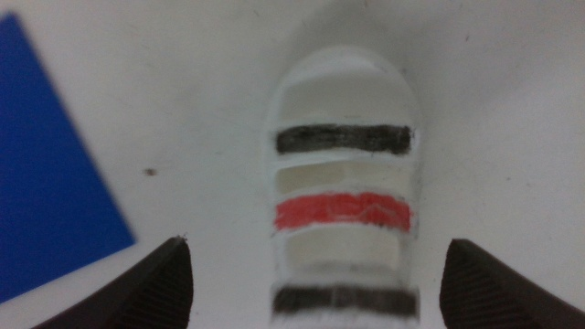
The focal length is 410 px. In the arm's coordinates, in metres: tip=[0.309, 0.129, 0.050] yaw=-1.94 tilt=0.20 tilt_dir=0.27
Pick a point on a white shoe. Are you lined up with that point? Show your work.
White shoe: at (343, 175)
Where the gripper would land: (318, 252)
Offset right in the image ≈ 0.007 m
Offset up in the image ≈ 0.024 m
Image right, in the arm's axes = (cos(yaw), sin(yaw)) = (cos(-1.94), sin(-1.94)) = (-0.361, -0.933)
Image up, in the arm's axes = (-sin(yaw), cos(yaw)) = (0.933, -0.361)
Move = offset right * image right + offset up * image up = 0.007 * (-0.361, -0.933) + 0.024 * (0.933, -0.361) = (0.020, -0.015) m
New position = tip + move = (0.309, 0.129) + (0.020, -0.015) = (0.329, 0.114) m
Distance to move = sqrt(0.020^2 + (-0.015)^2) = 0.025 m
Lined up (within 0.02 m)? 0.025 >= 0.02, so no
